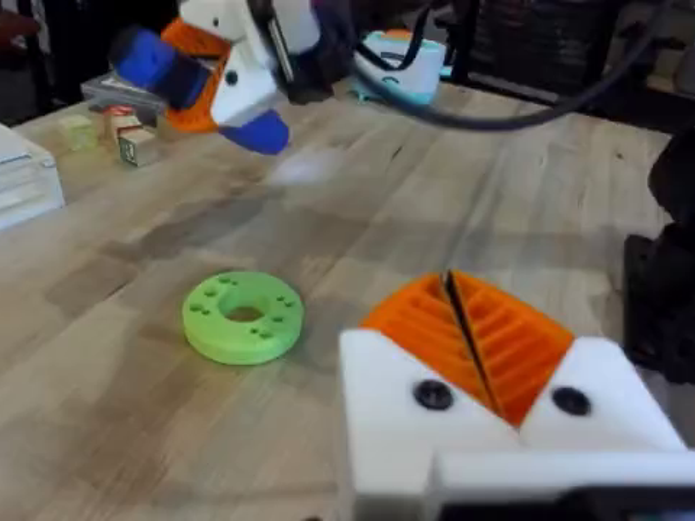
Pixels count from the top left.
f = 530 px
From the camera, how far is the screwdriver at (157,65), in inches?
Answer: 13.6 inches from the camera.
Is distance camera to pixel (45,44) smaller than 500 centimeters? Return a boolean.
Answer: true
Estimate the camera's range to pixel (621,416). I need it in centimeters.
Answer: Somewhere near 11.2 centimeters.
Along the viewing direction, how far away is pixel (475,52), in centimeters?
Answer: About 185.0 centimeters.
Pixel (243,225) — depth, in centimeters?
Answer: Its depth is about 51.1 centimeters.
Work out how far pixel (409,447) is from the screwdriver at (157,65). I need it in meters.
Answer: That's roughly 0.326 meters.
